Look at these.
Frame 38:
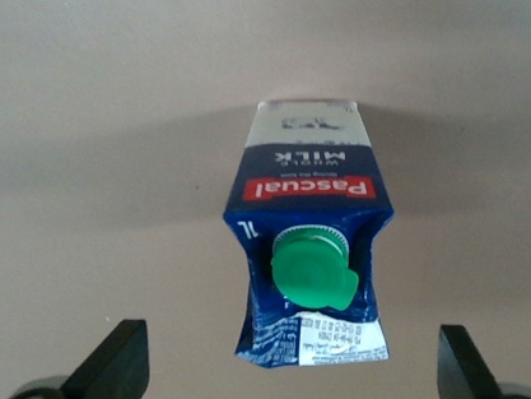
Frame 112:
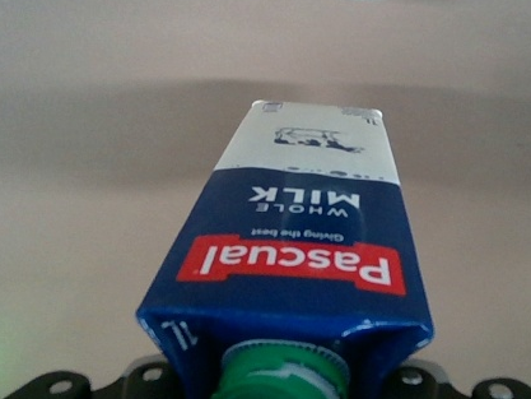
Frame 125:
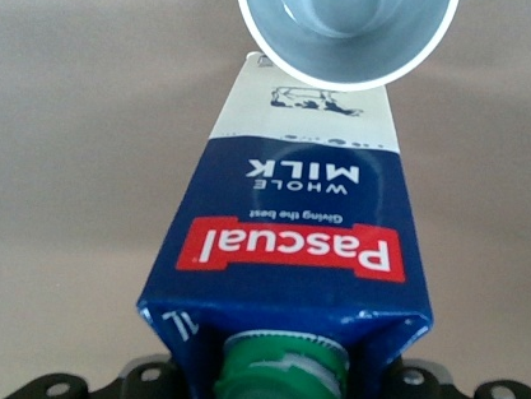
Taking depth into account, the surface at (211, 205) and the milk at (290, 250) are 3 centimeters apart.
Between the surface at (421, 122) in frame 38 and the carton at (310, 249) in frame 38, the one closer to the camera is the carton at (310, 249) in frame 38.
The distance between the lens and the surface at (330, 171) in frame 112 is 17 centimeters.
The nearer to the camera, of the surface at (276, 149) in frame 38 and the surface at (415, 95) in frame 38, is the surface at (276, 149) in frame 38.
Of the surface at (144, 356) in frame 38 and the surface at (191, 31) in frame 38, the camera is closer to the surface at (144, 356) in frame 38.
